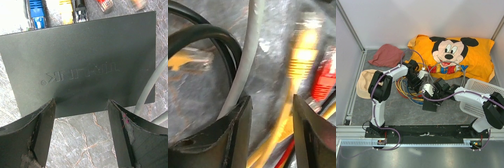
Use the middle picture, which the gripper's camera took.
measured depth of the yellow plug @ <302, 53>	134mm
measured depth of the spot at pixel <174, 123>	144mm
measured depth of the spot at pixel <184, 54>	120mm
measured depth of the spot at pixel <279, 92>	158mm
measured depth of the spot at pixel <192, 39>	93mm
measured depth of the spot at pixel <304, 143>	90mm
